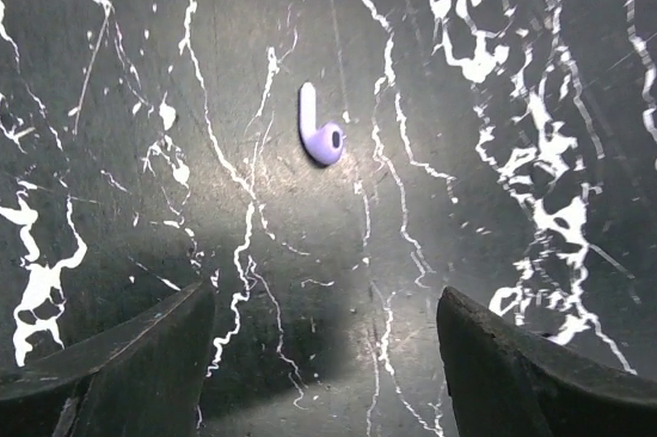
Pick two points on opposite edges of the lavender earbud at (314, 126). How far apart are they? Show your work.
True span ≈ 2.8 cm
Opposite edges: (298, 101), (337, 160)
Span in pixels = √((337 - 298)² + (160 - 101)²) = 71 px
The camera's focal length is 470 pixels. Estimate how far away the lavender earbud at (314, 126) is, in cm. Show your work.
Depth = focal length × true span / span in pixels = 470 × 2.8 / 71 = 18.5 cm
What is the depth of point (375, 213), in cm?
19.4
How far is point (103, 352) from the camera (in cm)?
8.9
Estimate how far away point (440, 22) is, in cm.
20.1
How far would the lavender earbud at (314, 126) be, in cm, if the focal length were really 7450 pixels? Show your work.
Depth = focal length × true span / span in pixels = 7450 × 2.8 / 71 = 293.8 cm
